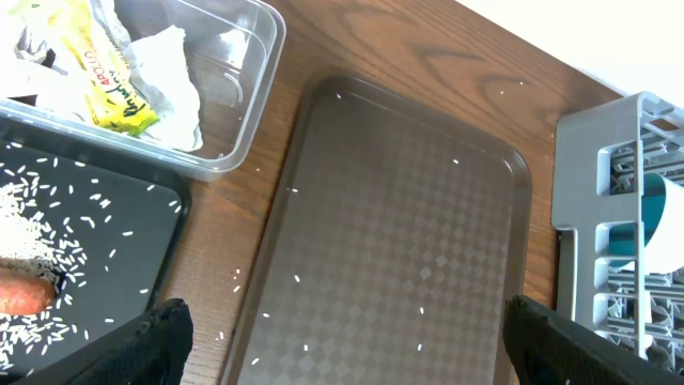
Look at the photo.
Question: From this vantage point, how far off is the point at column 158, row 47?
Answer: 10.9 inches or so.

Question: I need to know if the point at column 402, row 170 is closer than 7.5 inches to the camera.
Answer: no

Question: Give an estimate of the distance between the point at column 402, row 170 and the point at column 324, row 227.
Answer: 4.3 inches

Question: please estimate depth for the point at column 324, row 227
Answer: It's about 13.3 inches away.

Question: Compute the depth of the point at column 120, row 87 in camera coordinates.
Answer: 9.8 inches, roughly.

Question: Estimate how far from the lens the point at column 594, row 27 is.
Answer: The point at column 594, row 27 sits about 17.7 inches away.

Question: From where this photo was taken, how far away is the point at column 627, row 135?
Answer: 15.5 inches, roughly.

